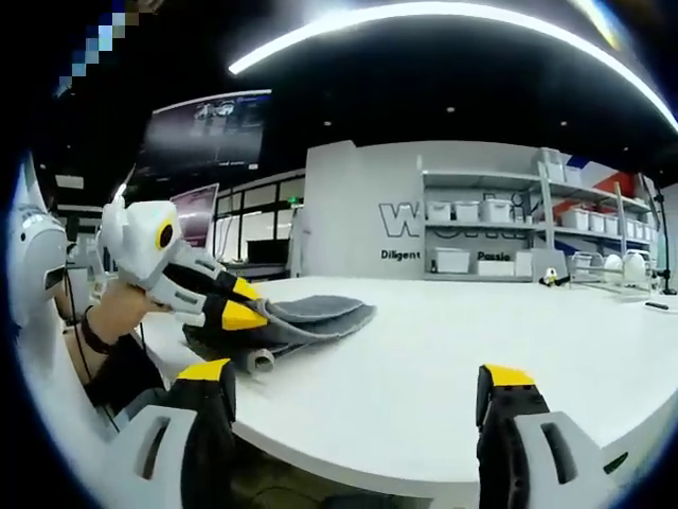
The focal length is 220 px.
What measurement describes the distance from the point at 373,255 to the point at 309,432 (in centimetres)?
294.6

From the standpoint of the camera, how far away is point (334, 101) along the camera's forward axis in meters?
2.22

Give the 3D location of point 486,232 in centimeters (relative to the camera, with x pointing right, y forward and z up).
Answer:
(179.3, 252.5, 39.6)

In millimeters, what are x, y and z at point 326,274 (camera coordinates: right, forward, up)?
(-315, 3142, -155)

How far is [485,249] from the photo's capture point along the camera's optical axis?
253.3 cm

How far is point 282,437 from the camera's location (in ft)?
0.40

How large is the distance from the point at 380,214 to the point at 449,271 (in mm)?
1223

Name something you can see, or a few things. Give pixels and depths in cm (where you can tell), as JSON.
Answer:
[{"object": "grey folded towel", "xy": [313, 316]}, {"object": "white table", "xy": [477, 330], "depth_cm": 35.1}]

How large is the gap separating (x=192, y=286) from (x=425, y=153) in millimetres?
3297

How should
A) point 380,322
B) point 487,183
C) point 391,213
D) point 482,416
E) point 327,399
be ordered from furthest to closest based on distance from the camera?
point 391,213 → point 487,183 → point 380,322 → point 327,399 → point 482,416

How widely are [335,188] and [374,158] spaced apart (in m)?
0.73

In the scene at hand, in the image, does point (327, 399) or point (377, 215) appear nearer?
point (327, 399)

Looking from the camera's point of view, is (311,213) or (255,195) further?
(255,195)

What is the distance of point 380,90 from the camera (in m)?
1.98

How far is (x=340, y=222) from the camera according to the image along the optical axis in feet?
10.12

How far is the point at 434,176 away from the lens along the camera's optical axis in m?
2.28

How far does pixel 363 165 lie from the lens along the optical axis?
3.08 m

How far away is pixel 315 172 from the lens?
126.06 inches
